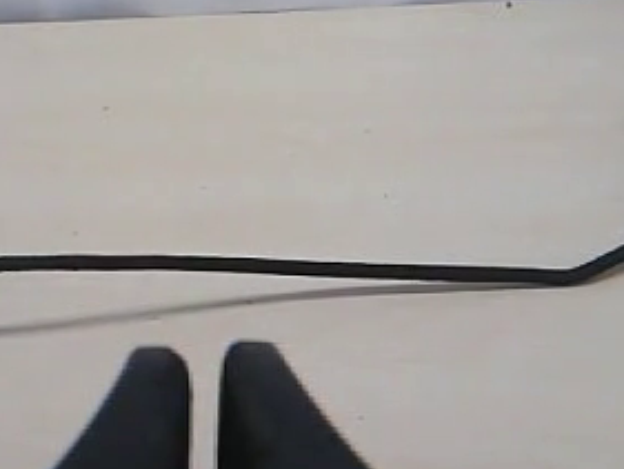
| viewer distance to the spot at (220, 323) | 451 millimeters |
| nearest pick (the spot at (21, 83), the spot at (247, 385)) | the spot at (247, 385) |
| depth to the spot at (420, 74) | 646 millimeters |
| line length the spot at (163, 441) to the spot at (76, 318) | 371 millimeters |
